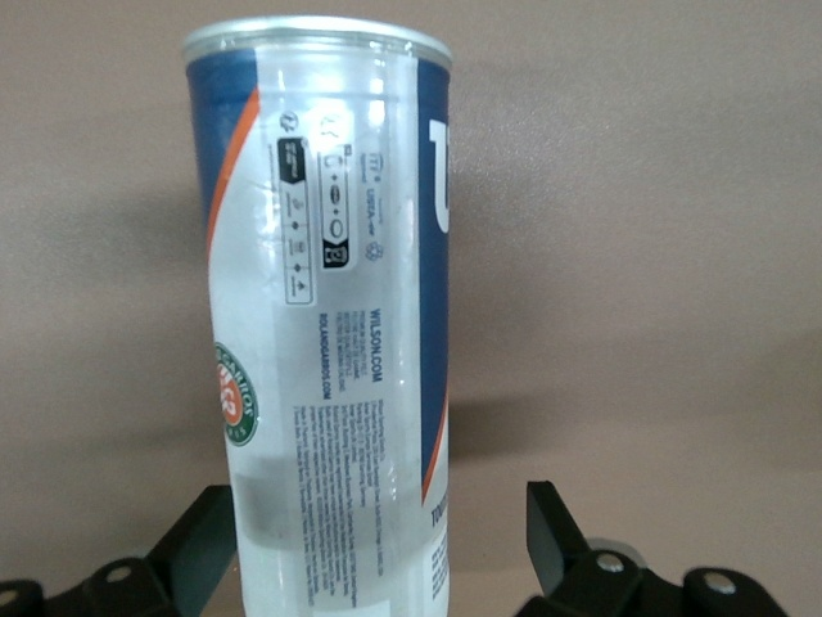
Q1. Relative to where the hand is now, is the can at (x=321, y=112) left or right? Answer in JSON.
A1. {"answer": "left"}

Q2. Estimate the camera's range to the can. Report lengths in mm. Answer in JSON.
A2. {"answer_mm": 114}

